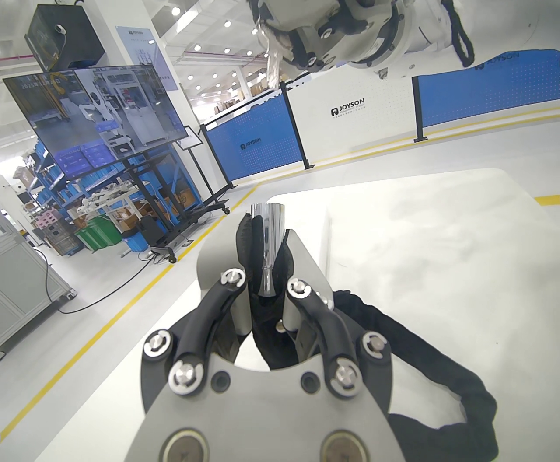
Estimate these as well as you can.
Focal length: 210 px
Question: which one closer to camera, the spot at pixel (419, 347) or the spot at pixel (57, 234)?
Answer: The spot at pixel (419, 347).

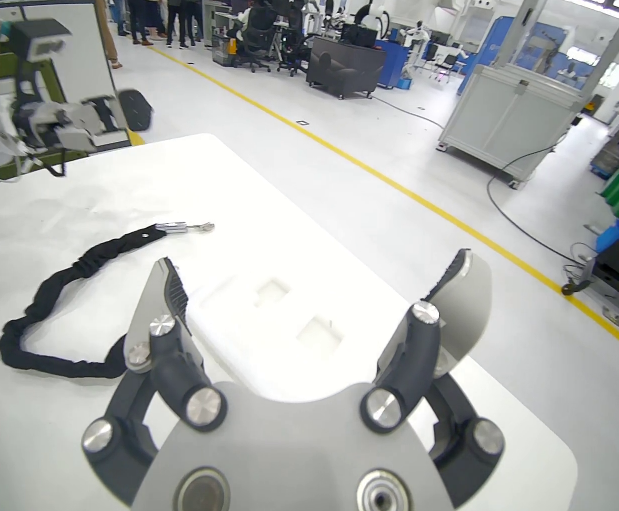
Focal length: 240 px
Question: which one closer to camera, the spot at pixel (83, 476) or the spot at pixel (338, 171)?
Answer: The spot at pixel (83, 476).

